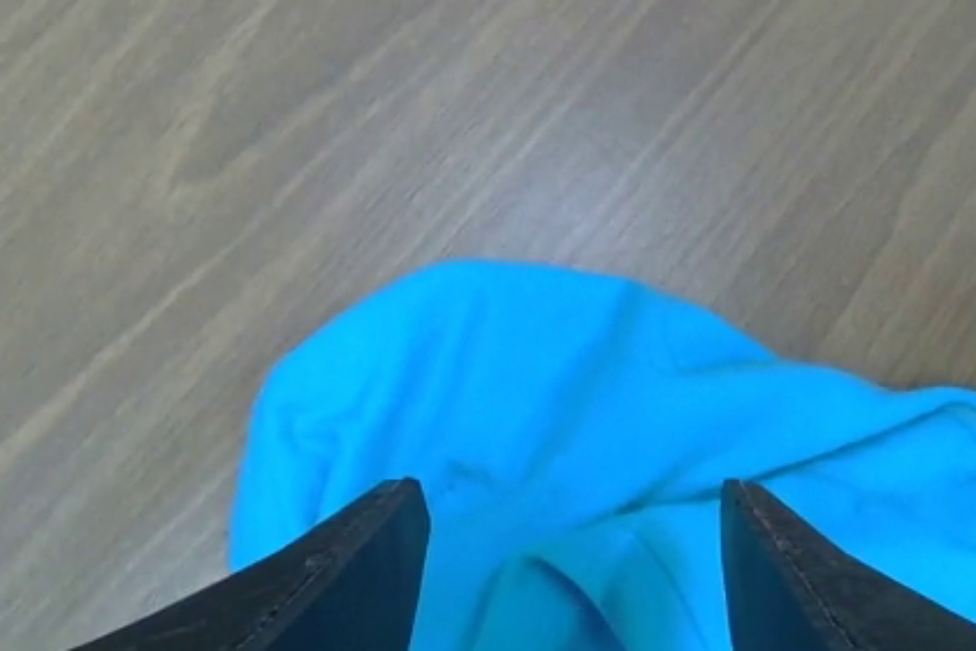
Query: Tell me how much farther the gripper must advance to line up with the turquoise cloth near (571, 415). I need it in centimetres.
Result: Approx. 4.5 centimeters.
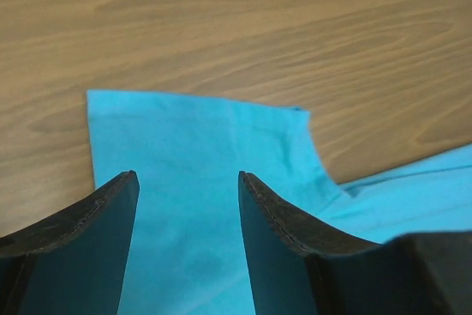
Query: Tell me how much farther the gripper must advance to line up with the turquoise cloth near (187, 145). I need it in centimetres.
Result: Approx. 6.9 centimeters.
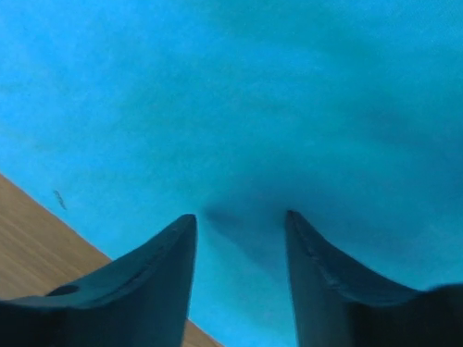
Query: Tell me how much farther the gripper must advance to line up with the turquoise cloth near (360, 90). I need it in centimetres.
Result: Approx. 1.8 centimeters.
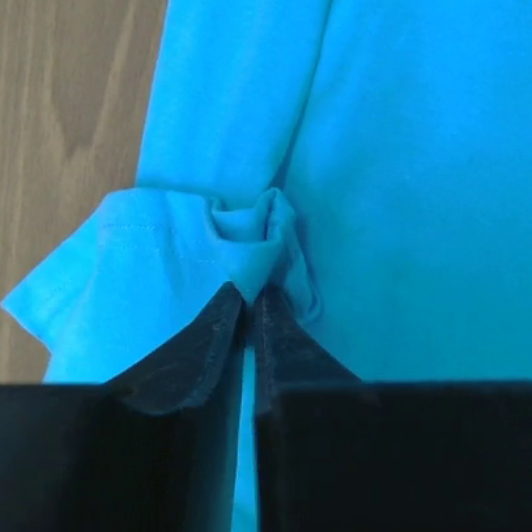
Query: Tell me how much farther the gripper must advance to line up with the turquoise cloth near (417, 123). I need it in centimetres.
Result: Approx. 3.0 centimeters.
